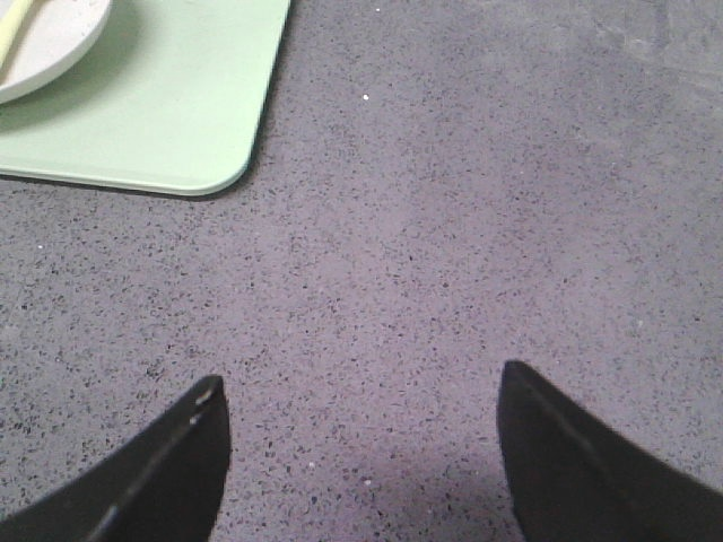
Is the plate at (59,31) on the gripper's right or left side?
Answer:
left
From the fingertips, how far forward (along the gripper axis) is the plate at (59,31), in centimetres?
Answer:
33.3 centimetres
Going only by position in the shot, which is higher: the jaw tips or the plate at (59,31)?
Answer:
the plate at (59,31)
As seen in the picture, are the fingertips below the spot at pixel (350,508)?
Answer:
no
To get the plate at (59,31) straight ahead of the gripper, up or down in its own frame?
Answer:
up
